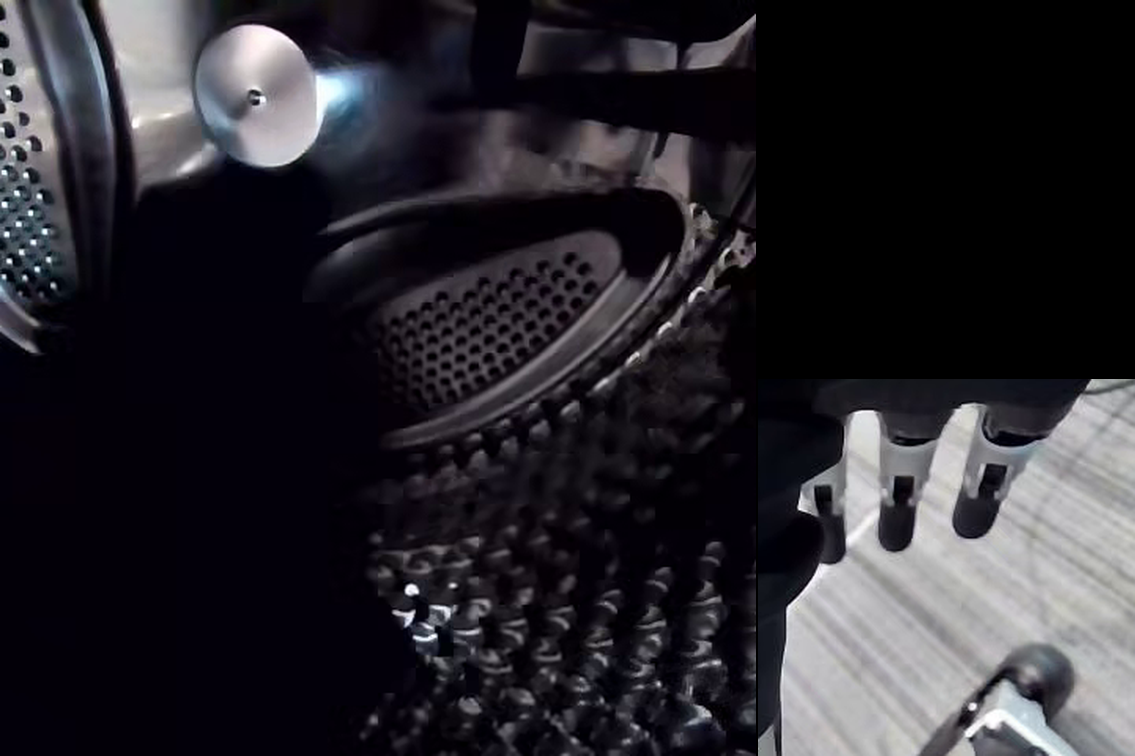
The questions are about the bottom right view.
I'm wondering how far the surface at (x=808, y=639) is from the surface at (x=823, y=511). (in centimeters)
Just about 43.4 cm.
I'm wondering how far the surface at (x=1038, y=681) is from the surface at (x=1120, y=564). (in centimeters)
Just about 14.8 cm.
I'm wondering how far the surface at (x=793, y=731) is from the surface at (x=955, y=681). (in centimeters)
Just about 19.7 cm.
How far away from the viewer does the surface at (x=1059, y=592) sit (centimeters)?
Close to 53.5 cm.
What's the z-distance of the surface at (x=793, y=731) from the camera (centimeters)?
The camera is 51.9 cm from the surface at (x=793, y=731).
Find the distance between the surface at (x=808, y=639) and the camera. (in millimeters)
Around 551 mm.
